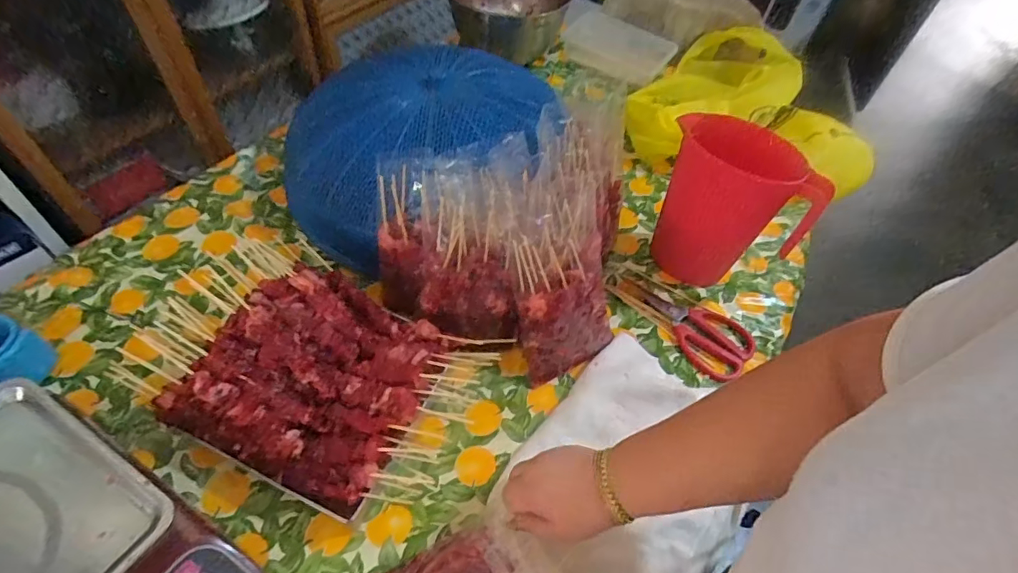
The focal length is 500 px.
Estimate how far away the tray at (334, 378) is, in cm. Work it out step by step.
Endpoints: (129, 324), (437, 486)
Real size ≈ 39.9 cm
Size in the image = √((437 - 129)² + (486 - 324)²) = 348 px
Distance from the camera = focal length · real size / size in the image = 500 · 39.9 / 348 = 57.3 cm
